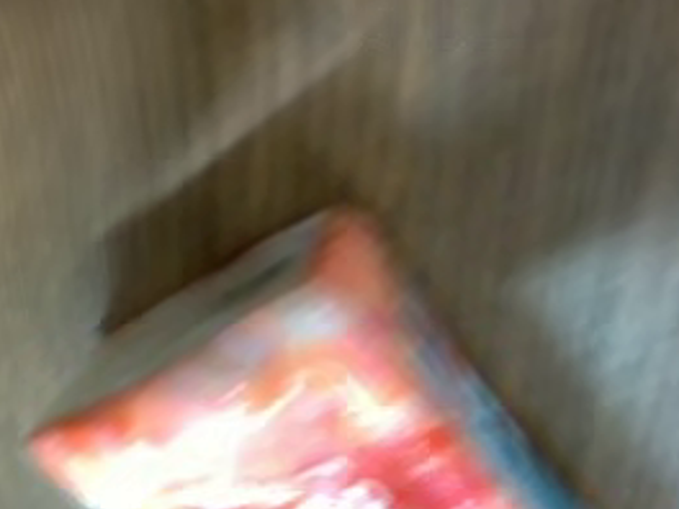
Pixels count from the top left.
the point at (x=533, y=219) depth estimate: 107 millimetres
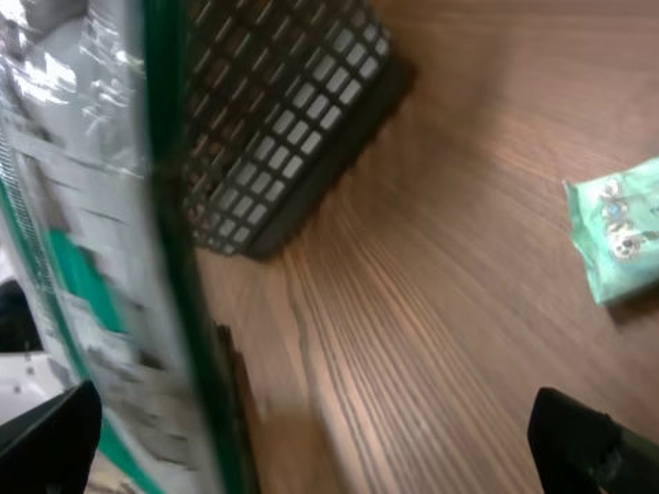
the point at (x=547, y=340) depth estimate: 284 millimetres
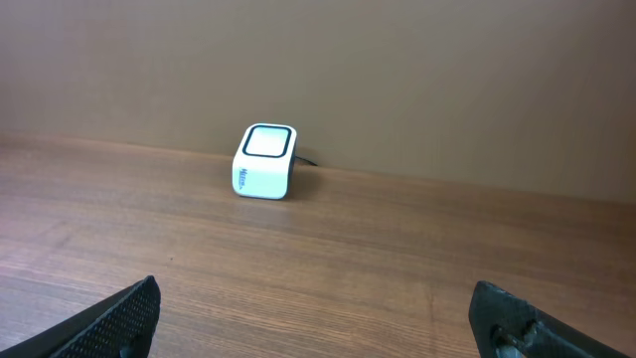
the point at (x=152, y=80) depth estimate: 638 millimetres
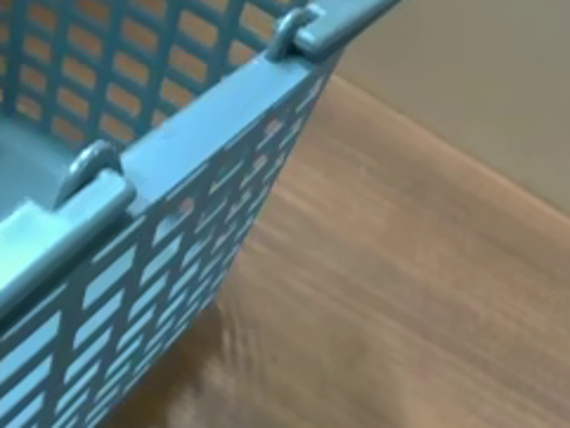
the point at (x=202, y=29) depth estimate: 482 millimetres
